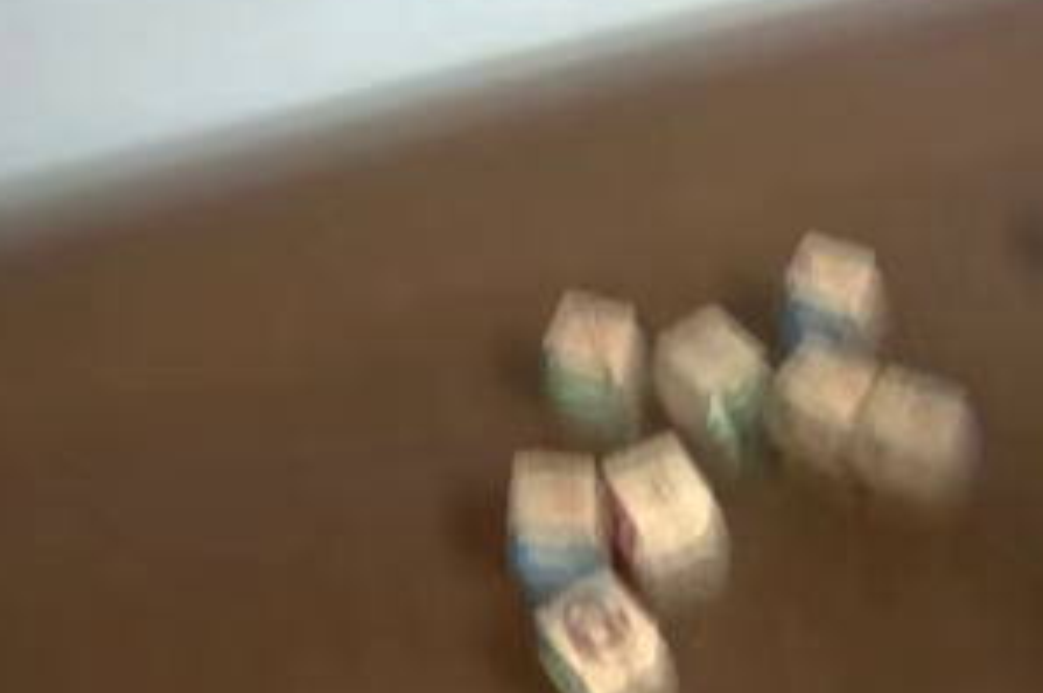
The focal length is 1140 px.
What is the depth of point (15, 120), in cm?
53.0
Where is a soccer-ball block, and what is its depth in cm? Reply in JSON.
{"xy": [558, 509], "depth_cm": 40.2}
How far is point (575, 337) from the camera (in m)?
0.449
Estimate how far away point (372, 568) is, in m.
0.430
